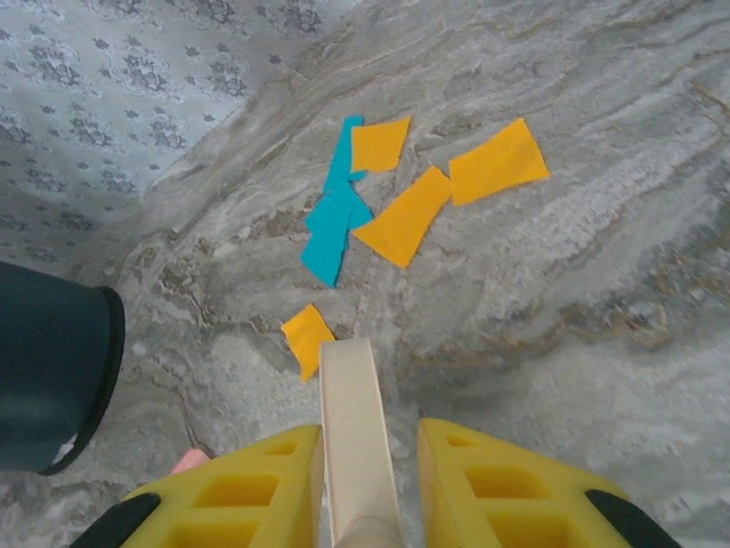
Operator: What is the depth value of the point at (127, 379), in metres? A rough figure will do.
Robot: Roughly 0.48 m
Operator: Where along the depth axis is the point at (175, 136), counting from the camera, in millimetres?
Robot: Roughly 561 mm
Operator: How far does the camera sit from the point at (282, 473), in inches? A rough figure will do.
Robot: Roughly 3 in
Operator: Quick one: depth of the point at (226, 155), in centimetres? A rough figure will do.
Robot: Roughly 52 cm
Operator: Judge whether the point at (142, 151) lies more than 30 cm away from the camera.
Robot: Yes
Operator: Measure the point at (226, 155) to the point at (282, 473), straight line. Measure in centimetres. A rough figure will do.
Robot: Roughly 50 cm
